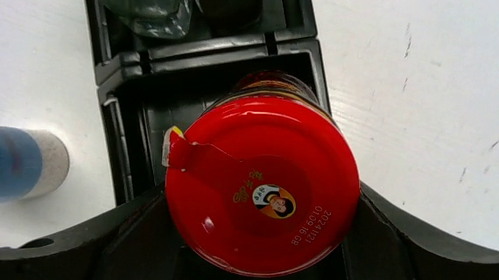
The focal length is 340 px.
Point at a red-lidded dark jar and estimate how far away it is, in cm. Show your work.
Location: (263, 181)
Opposite edges: (183, 236), (339, 131)
Span in the image = √((339 − 183)² + (236 − 131)²) = 188 px
Real span ≈ 6.2 cm
Distance from the camera = focal length × real span ÷ span in the image = 340 × 6.2 ÷ 188 = 11.2 cm
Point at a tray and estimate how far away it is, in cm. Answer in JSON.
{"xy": [111, 39], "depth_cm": 27.3}
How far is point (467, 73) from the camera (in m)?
0.335
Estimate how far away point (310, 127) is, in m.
0.105
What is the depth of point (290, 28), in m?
0.245
